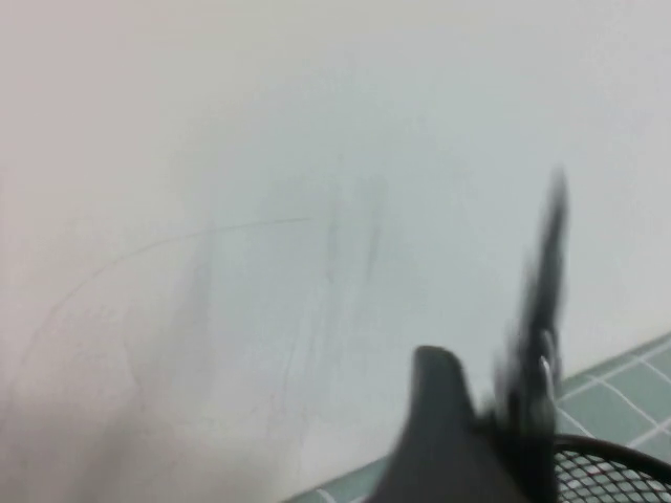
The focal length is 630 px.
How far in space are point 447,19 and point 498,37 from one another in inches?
1.15

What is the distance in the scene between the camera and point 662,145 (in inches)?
14.22

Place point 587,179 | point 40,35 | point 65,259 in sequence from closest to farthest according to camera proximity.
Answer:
point 40,35 < point 65,259 < point 587,179

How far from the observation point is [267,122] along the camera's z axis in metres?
0.214

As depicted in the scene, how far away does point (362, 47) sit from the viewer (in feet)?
0.733

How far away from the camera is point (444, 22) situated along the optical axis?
0.239 metres

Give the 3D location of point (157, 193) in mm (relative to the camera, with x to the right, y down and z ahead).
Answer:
(-55, -23, 201)

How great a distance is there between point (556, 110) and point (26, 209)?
228 millimetres

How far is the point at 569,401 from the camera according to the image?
34.6 centimetres

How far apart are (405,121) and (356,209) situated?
0.039 meters

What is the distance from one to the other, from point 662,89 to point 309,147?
0.714 ft

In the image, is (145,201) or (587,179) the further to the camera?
(587,179)

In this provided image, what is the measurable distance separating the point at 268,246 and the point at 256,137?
0.042m

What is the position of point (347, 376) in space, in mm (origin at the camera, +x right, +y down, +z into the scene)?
(7, 50, 288)

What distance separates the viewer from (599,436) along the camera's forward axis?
326 mm

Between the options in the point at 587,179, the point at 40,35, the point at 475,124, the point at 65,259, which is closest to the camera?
the point at 40,35

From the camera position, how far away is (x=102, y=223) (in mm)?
195

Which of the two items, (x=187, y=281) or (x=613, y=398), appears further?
(x=613, y=398)

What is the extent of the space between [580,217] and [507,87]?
0.357ft

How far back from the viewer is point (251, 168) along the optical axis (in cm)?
21.6

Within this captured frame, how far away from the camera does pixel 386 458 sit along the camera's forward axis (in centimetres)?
30.9

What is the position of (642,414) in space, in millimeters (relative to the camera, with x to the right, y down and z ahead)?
(166, 80, 344)

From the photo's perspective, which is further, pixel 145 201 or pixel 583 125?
pixel 583 125
